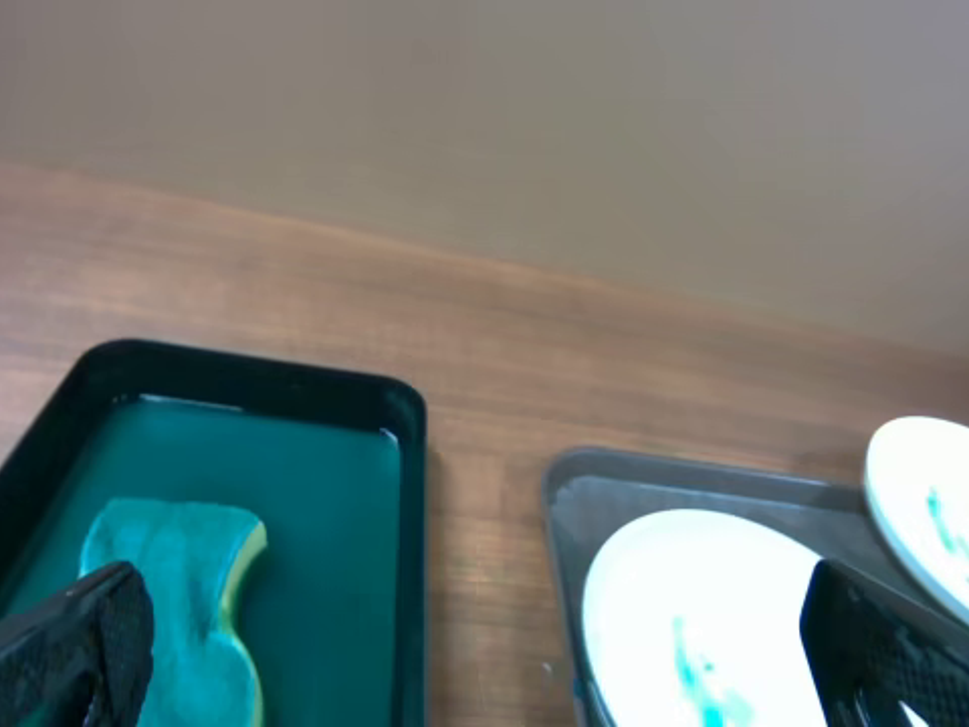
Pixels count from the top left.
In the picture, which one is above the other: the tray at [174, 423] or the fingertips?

the tray at [174, 423]

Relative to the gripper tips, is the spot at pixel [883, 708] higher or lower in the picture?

lower

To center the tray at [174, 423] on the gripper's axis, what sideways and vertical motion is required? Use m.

left by 0.169 metres / down by 0.118 metres

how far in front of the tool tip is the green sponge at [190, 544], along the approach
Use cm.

about 14.3 centimetres

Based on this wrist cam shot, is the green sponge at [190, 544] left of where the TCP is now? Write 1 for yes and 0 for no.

1

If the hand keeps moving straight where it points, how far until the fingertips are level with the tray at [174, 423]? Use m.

about 0.243 metres

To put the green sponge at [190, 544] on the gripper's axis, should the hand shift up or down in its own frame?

down

